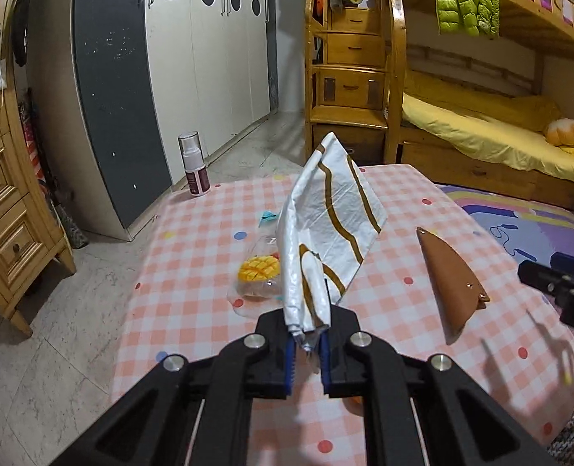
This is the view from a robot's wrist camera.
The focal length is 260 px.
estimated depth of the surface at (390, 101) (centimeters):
106
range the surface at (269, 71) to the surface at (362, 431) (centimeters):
262
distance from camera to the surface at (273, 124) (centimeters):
217
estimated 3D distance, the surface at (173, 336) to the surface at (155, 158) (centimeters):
108
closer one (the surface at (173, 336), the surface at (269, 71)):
surface at (173, 336)
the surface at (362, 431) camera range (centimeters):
13
